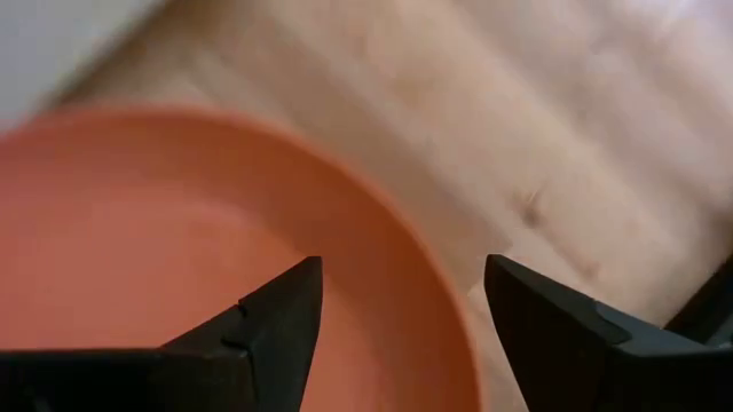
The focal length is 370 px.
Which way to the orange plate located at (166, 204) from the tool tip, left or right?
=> Left, no doubt.
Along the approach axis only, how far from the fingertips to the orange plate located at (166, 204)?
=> Still 5.6 cm.
